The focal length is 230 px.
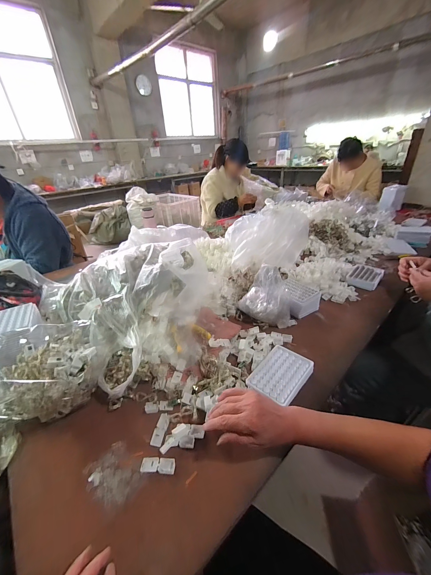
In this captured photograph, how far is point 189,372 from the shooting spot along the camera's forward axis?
532 mm

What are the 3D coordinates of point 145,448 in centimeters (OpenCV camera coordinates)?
(-12.4, 28.7, 41.8)

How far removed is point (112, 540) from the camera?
32.3 centimetres

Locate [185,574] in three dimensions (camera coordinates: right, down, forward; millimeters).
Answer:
(-38, 361, 295)

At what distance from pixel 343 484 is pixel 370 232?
1206 mm

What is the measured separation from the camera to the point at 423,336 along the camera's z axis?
2.511 ft

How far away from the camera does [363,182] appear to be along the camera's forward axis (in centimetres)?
209.2

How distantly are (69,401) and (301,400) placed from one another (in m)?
0.470

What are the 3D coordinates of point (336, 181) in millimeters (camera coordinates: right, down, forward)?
(1152, -1007, 2233)

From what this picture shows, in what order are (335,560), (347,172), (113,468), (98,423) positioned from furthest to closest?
(347,172) > (335,560) > (98,423) > (113,468)

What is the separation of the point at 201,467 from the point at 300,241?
2.607 ft

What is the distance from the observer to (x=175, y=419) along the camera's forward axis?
1.505 feet

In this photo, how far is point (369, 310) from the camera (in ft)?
2.440

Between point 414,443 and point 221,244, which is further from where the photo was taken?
point 221,244

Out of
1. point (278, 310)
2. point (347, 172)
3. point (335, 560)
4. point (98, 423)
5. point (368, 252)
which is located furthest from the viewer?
point (347, 172)

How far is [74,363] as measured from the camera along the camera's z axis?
47.4cm

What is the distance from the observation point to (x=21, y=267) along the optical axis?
86.8 centimetres

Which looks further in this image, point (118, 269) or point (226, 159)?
point (226, 159)

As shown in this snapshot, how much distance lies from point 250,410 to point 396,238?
4.191ft

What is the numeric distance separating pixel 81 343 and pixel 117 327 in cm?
8.4

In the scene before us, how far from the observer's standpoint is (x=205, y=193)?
1933 mm

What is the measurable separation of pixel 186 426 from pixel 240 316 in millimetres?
370
